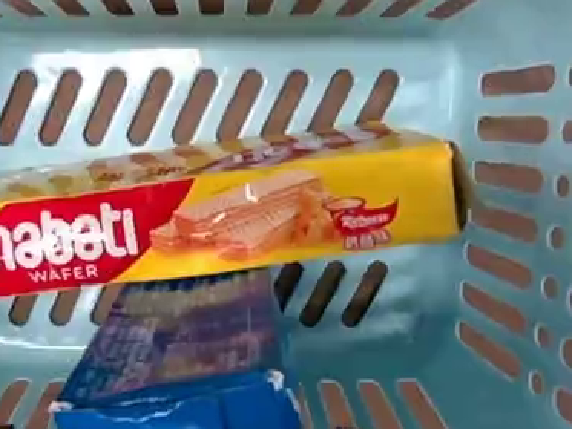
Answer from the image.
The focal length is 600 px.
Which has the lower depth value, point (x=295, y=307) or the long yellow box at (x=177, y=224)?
the long yellow box at (x=177, y=224)
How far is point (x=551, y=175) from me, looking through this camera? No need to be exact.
~0.24 metres
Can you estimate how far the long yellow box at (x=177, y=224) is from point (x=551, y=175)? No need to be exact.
~0.14 metres
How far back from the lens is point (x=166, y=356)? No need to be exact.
~0.15 metres
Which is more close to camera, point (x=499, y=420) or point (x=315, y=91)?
point (x=499, y=420)
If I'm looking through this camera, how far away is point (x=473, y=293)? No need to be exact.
~0.29 metres
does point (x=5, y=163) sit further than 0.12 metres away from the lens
yes
